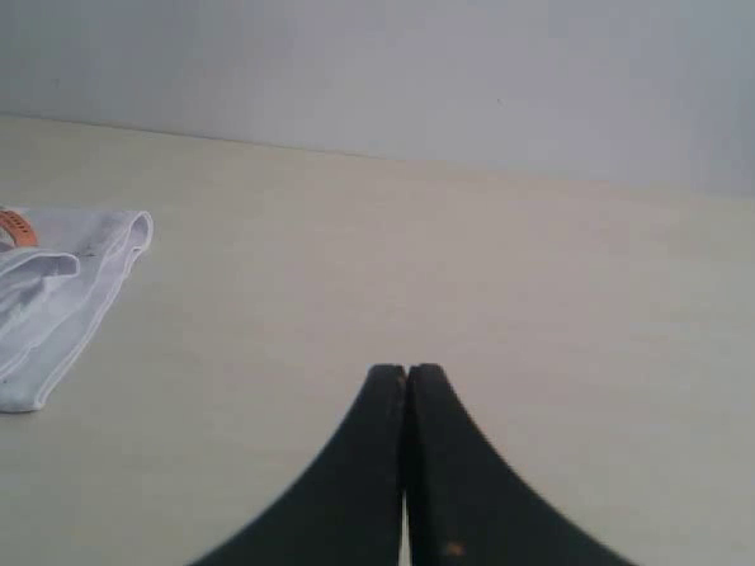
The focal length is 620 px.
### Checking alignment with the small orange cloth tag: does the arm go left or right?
left

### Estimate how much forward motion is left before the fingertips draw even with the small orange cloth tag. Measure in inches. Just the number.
13.1

